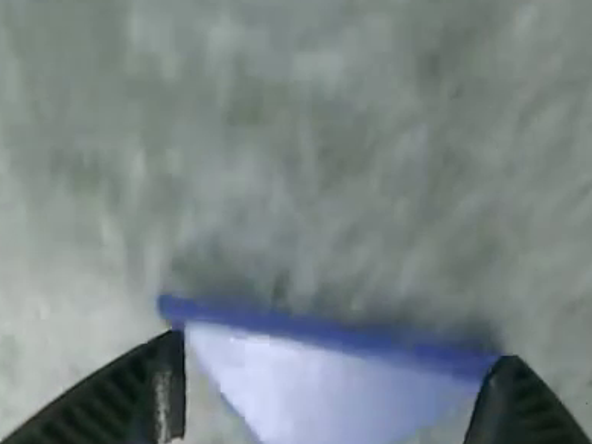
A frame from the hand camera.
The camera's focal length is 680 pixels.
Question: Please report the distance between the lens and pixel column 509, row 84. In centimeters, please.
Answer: Roughly 11.8 centimetres.

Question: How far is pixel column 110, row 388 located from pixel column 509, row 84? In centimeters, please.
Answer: Around 8.2 centimetres, point to point.

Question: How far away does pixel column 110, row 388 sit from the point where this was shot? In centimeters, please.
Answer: It's about 10.6 centimetres away.

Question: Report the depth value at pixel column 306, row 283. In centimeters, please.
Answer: 13.2 centimetres, roughly.

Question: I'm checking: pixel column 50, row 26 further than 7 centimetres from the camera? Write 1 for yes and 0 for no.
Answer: 1

